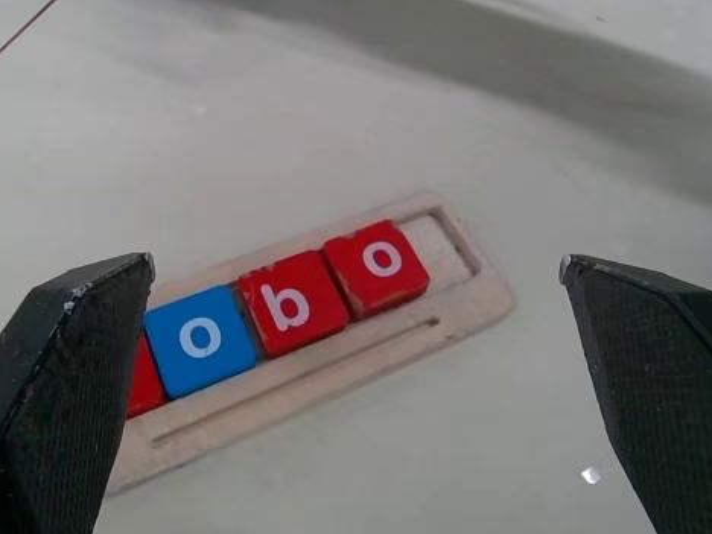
- How far do you reckon point x=627, y=318 is from point x=280, y=489? (Unit: inches) Answer in a sentence.
- They're about 4.7 in apart.
- Verify: point x=327, y=29 has smaller depth from the camera than point x=280, y=489. True or false?
- false
- Who is nearer to the camera, point x=38, y=458 or point x=627, y=318? Tell me briefly.
- Should be point x=38, y=458.
- Point x=38, y=458 and point x=78, y=528: distance? (Unit: inches) Answer in a sentence.
- It comes to 0.5 in.
- How much distance lies between point x=537, y=172 and point x=329, y=489, point to point? (Unit: inches) Tell me briefly.
- Roughly 6.0 in in a straight line.
- Tell me the distance between the camera and point x=329, y=489. (Unit: inches) Answer in a sentence.
- Its depth is about 7.0 in.
- Give me the depth of point x=537, y=172. (Unit: inches) Answer in a sentence.
- I'd estimate 9.9 in.
- At what distance from the camera does point x=78, y=528 appear? (Unit: inches) Answer in a sentence.
- The camera is 2.8 in from point x=78, y=528.
